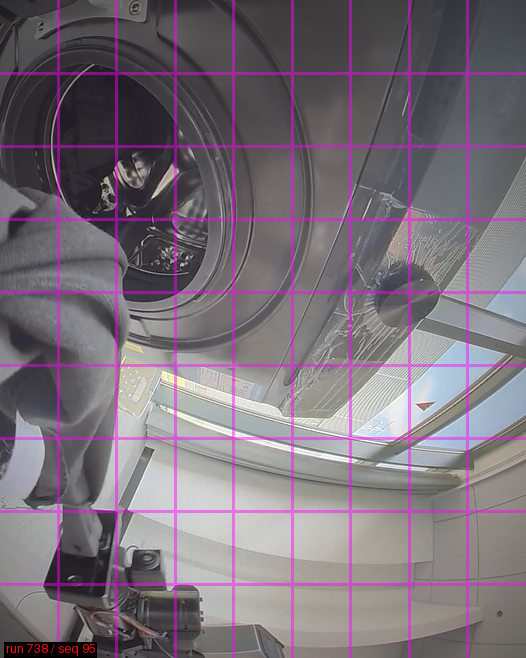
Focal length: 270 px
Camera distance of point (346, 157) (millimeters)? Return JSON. {"answer_mm": 153}
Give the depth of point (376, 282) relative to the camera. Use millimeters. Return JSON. {"answer_mm": 215}
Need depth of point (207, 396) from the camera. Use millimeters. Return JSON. {"answer_mm": 2060}
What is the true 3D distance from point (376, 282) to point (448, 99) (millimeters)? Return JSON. {"answer_mm": 147}
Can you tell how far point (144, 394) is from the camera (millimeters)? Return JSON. {"answer_mm": 995}
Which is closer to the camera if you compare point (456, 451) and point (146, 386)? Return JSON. {"answer": "point (146, 386)"}
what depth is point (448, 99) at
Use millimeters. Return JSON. {"answer_mm": 103}
